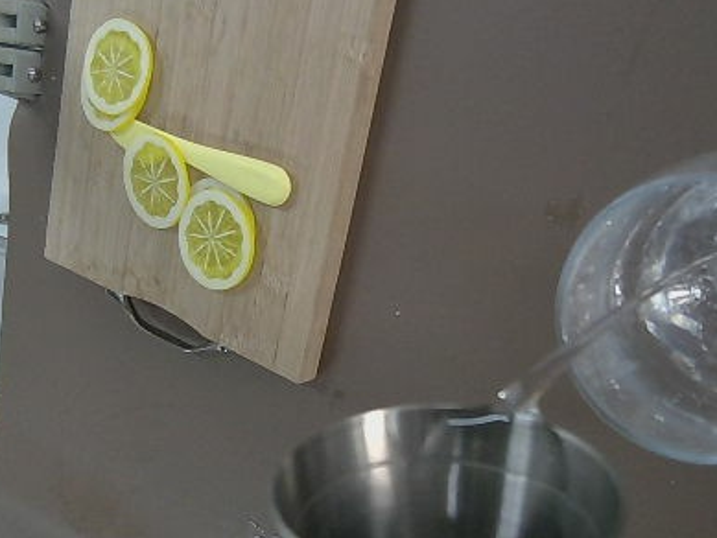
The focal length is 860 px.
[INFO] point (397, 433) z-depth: 18.9 cm
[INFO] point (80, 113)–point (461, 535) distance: 46.1 cm
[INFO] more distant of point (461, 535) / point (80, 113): point (80, 113)
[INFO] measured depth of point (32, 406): 66.4 cm
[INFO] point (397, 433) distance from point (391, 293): 27.2 cm
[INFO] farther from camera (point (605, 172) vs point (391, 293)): point (391, 293)
